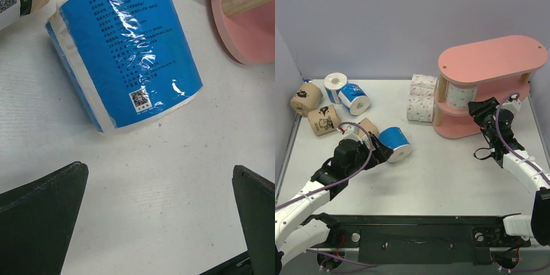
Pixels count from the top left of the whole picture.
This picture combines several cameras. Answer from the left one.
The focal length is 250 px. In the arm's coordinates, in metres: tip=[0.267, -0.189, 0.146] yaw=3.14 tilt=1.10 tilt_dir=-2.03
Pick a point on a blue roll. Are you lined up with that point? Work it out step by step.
Blue roll: at (126, 57)
Spot straight below the gripper: (75, 160)
Error right in the image ≈ -0.002 m
Error up in the image ≈ 0.077 m
Image right, in the arm's axes = (cos(yaw), sin(yaw)) = (cos(3.14), sin(3.14)) = (-1.000, 0.002)
Image up, in the arm's axes = (-sin(yaw), cos(yaw)) = (-0.002, -1.000)
Move = error right * image right + error up * image up = -0.002 * (-1.000, 0.002) + 0.077 * (-0.002, -1.000) = (0.002, -0.077) m
Goal = tip + move = (0.267, -0.189) + (0.002, -0.077) = (0.269, -0.266) m
Length of the move = sqrt(0.002^2 + (-0.077)^2) = 0.077 m
Lined up (within 0.02 m)? 0.077 >= 0.02, so no
